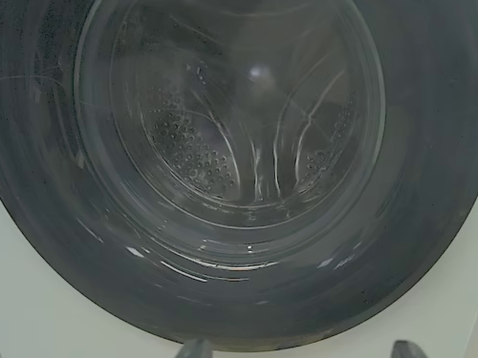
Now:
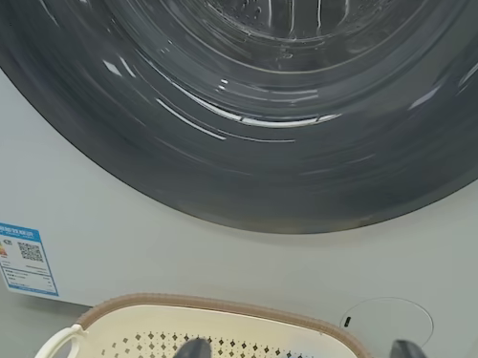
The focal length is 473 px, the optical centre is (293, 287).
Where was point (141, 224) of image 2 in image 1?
[142, 354]
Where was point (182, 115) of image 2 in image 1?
[174, 266]
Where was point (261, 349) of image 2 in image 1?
out of view
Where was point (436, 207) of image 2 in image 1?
[381, 317]
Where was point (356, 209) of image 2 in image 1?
[314, 325]
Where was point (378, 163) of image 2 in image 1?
[326, 289]
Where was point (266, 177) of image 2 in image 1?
[242, 307]
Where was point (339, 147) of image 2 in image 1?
[296, 280]
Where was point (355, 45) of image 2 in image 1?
[300, 206]
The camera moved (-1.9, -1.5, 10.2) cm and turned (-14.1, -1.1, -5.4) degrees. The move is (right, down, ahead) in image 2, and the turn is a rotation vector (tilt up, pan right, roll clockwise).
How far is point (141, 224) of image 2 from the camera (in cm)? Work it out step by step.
Match in image 1: (142, 354)
Lens distortion: small
Without the rotation = (142, 354) rotated by (14.1, 1.1, 5.4) degrees = (152, 223)
Shift in x = 152 - 141 = 11 px
Pixels from centre = 152 - 293 = -141 px
Depth = (focal length * move right - pixels from centre * move ahead) / shift = (473 * (-1.9) - (-141) * 10.2) / 11 = (-898.7 - (-1438.2)) / 11 = 539.5 / 11 = 49.0 cm
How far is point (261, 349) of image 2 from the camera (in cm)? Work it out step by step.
Match in image 1: out of view, so can't triangulate
Estimated depth ~ 50.9 cm
